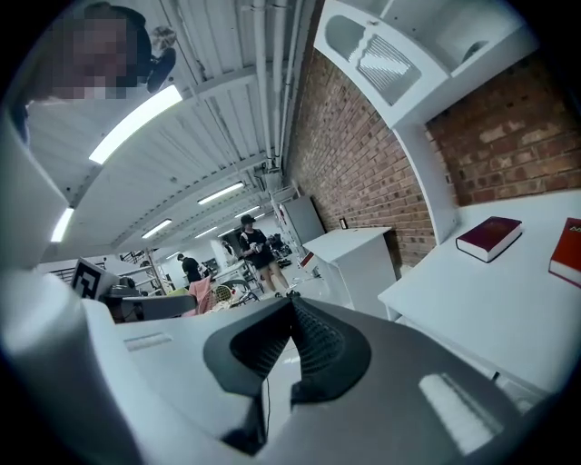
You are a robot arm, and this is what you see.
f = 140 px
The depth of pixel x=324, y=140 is 1339 mm.
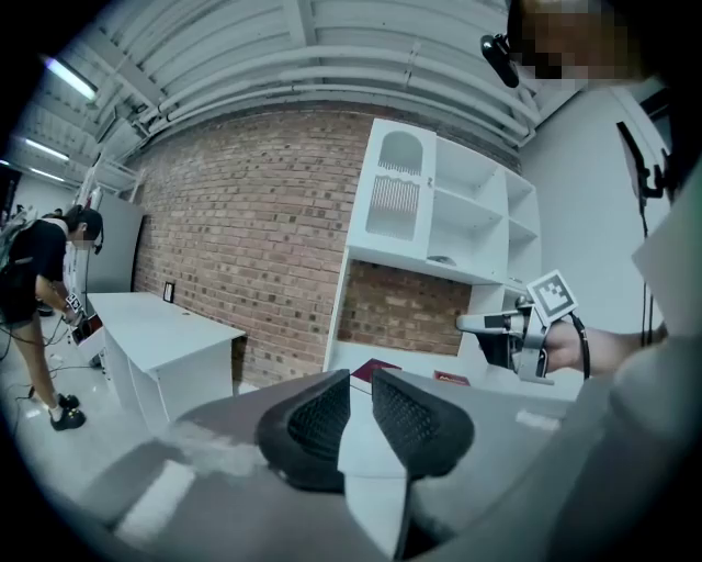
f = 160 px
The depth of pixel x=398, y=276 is 898 mm.
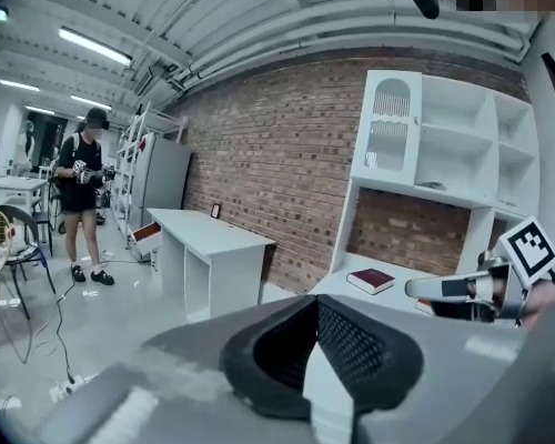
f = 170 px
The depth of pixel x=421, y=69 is 655 mm.
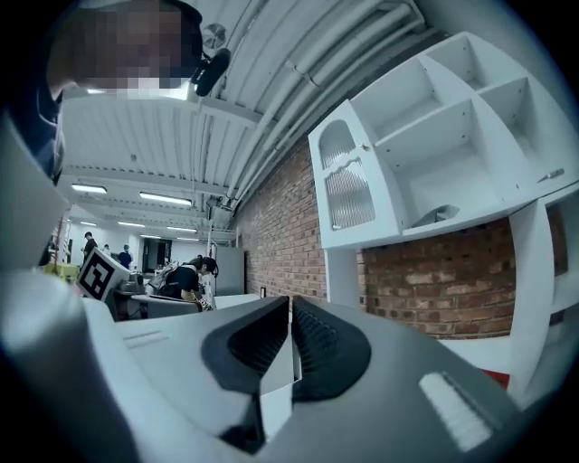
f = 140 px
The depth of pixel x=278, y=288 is 1428 mm.
